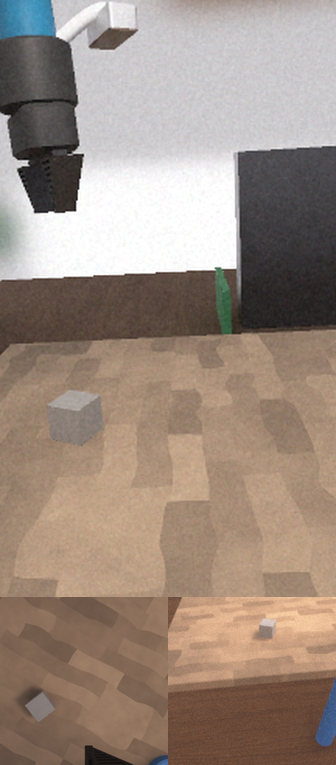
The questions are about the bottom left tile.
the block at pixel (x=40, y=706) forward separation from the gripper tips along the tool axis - 203 millimeters
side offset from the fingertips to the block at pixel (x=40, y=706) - 26 millimeters to the left
